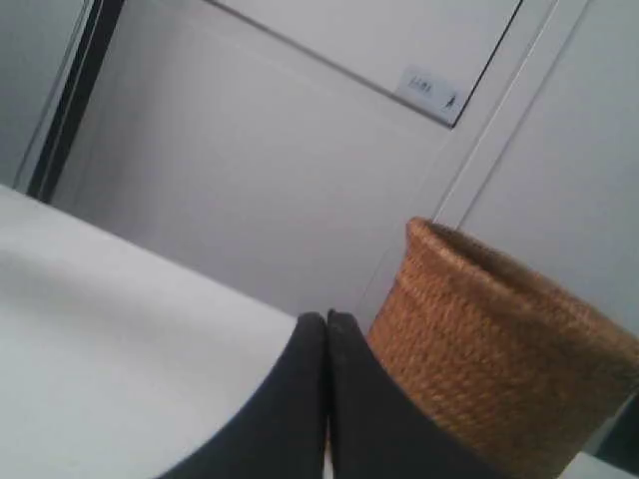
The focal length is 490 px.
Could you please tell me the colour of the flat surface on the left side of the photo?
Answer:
The flat surface on the left is white.
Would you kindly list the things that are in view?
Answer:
In view are a brown woven basket, a white surface, a pale grey panel behind it, and a dark gripper at the bottom edge.
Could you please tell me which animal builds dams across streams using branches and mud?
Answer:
Beavers build dams across streams using branches and mud.
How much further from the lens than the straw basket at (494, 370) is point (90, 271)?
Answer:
28.1 centimetres
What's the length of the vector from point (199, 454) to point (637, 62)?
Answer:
106.3 centimetres
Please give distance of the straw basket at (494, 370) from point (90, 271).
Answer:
51.0 centimetres
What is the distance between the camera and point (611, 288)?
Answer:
98.6 centimetres
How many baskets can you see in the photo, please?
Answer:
Just one basket.
